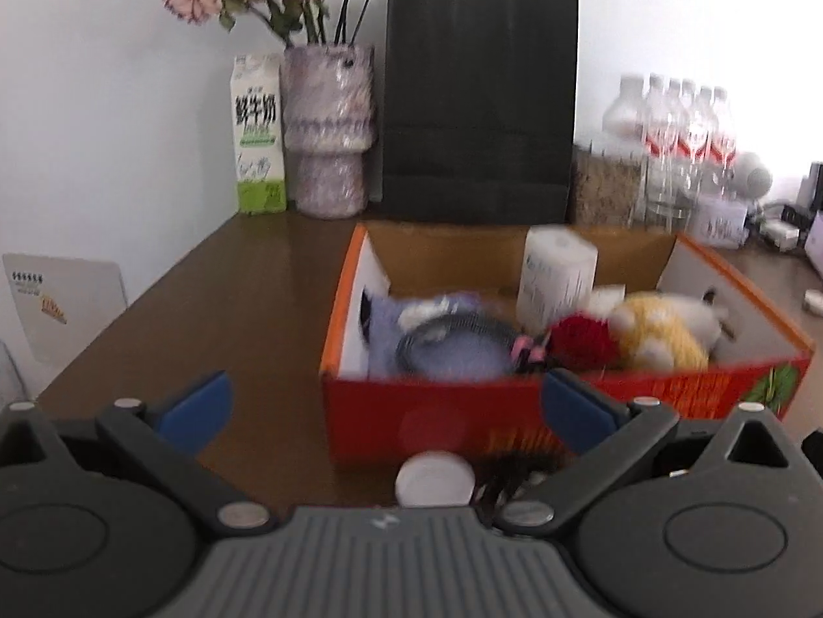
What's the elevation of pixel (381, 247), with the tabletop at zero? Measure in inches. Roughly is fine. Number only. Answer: 2
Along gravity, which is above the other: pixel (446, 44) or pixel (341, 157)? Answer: pixel (446, 44)
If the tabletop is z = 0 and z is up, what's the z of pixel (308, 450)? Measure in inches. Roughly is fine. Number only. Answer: 0
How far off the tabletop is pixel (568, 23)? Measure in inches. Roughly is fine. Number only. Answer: 11
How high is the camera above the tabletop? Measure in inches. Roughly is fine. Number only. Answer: 9
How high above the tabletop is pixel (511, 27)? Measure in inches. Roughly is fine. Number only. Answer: 11
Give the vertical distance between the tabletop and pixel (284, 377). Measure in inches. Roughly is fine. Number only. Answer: 0
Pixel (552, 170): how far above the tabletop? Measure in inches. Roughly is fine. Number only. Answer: 3
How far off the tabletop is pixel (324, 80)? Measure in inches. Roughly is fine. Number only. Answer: 8
